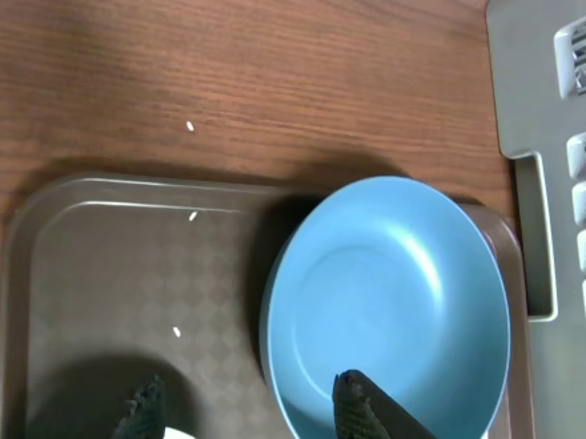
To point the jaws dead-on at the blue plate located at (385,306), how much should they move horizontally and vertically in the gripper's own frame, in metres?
right 0.107 metres / down 0.119 metres
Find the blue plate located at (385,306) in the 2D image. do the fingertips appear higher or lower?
lower
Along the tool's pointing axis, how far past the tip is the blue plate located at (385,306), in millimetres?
around 204 millimetres
